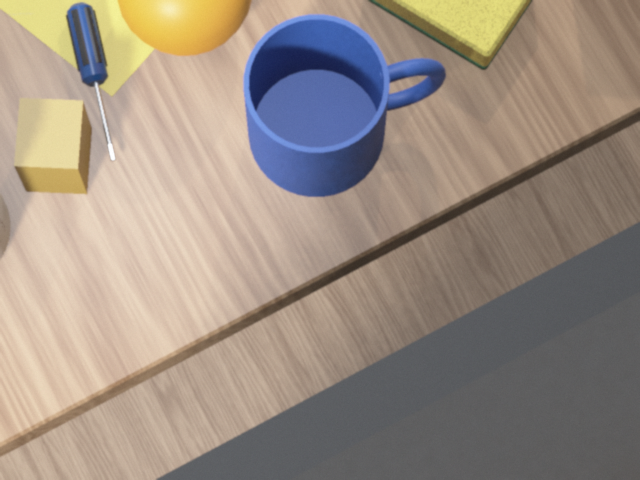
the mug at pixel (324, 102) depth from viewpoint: 1.29 m.
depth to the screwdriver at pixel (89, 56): 1.28 m.
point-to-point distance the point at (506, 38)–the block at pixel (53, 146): 0.28 m.
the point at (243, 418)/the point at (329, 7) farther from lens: The point at (243, 418).
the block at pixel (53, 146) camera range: 1.23 m.
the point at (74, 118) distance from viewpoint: 1.23 m.
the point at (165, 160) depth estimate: 1.28 m.
